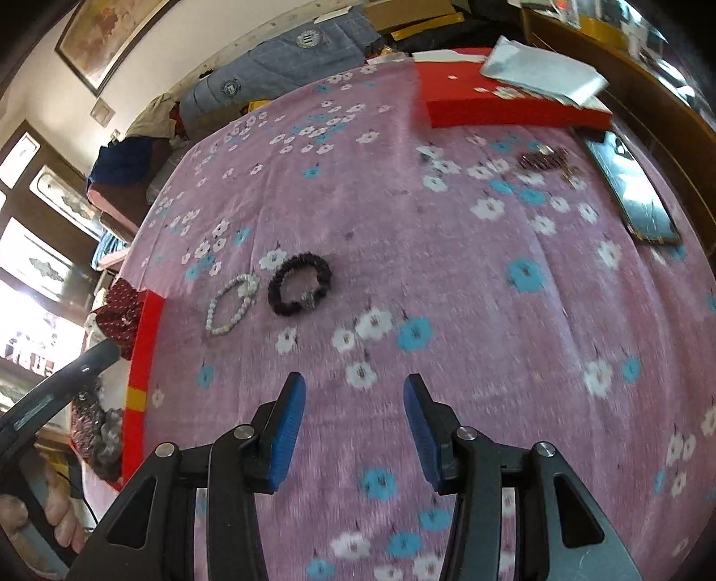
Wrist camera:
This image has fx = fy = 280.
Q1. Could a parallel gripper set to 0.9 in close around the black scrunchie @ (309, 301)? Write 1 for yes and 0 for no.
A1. 0

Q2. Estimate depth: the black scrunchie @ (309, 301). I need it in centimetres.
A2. 20.5 cm

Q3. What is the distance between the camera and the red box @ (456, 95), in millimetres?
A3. 211 mm

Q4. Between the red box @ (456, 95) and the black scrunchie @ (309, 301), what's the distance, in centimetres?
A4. 26.2 cm

